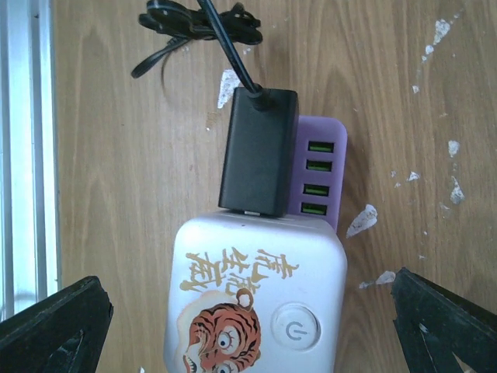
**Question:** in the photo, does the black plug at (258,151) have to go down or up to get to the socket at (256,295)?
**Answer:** down

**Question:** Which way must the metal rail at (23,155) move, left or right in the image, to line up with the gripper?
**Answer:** right

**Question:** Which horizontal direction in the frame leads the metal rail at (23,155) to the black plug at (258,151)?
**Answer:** right

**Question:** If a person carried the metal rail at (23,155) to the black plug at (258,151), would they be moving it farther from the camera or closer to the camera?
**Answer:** closer

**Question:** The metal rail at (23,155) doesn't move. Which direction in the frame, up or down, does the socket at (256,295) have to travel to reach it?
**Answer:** up

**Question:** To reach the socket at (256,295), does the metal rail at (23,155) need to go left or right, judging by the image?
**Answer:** right

